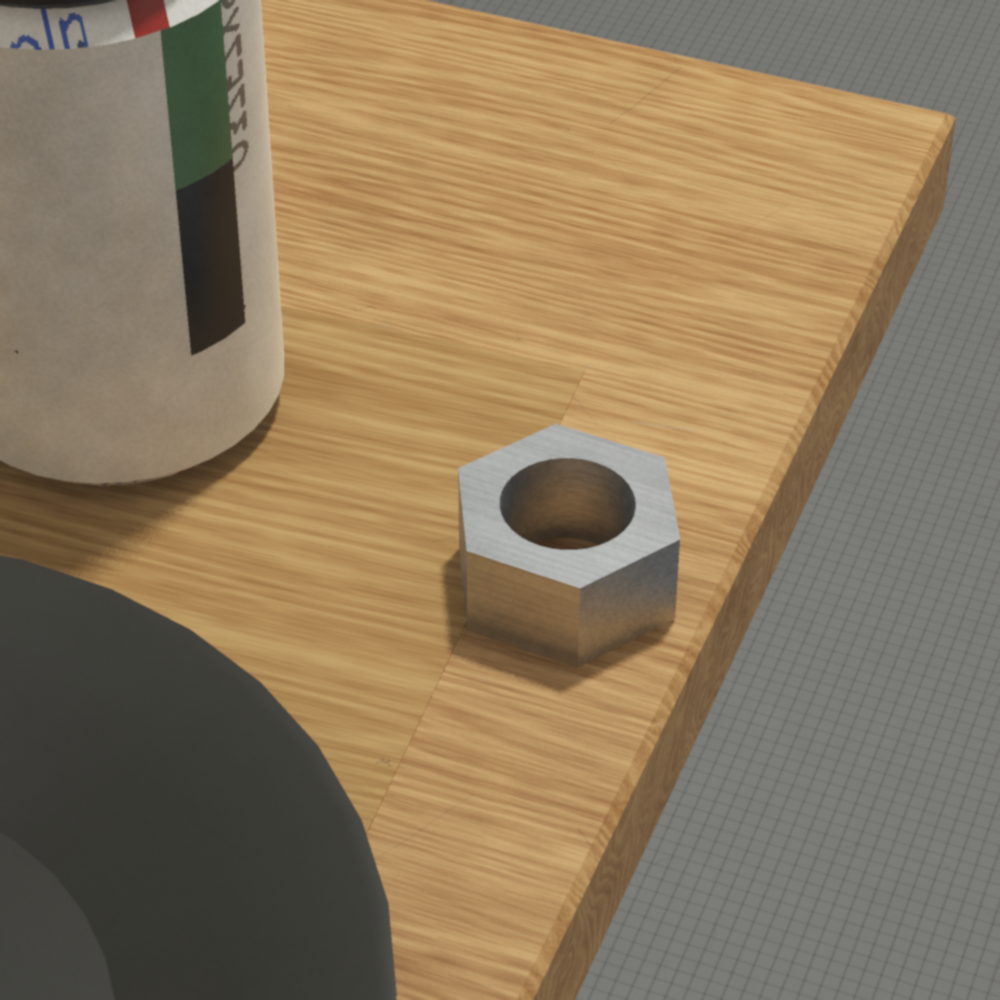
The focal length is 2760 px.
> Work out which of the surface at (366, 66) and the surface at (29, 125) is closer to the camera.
the surface at (29, 125)
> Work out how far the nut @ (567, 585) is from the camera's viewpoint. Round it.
approx. 49cm
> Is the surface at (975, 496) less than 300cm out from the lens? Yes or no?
yes
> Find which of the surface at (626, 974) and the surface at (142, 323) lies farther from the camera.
the surface at (626, 974)
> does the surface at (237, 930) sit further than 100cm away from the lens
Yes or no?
no
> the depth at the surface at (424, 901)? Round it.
approx. 46cm
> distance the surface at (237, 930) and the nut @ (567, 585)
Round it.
approx. 9cm
